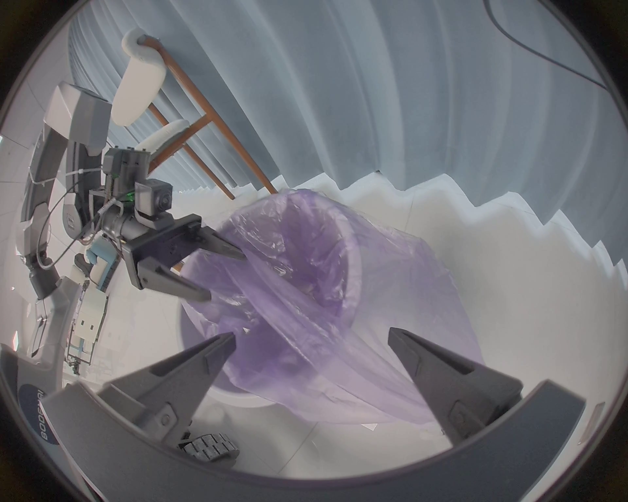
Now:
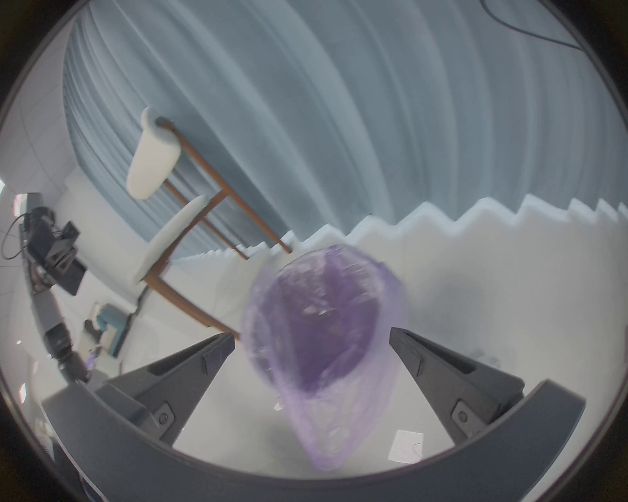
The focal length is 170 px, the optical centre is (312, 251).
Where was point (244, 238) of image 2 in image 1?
[232, 176]
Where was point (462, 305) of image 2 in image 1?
[456, 310]
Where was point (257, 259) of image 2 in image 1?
[243, 200]
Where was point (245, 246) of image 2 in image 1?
[233, 185]
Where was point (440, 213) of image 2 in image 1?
[459, 193]
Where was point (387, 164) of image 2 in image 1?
[411, 109]
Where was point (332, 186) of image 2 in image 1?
[335, 124]
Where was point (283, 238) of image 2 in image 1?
[273, 182]
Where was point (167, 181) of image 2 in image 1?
[152, 107]
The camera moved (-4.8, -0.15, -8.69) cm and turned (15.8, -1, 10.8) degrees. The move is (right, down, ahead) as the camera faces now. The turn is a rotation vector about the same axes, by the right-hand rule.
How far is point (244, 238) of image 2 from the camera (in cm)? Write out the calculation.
Same point in image 1: (232, 176)
Lens distortion: too large to triangulate
Estimated depth: about 91.7 cm
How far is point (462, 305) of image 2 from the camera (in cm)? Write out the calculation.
Same point in image 1: (456, 310)
Lens distortion: too large to triangulate
Estimated depth: about 29.9 cm
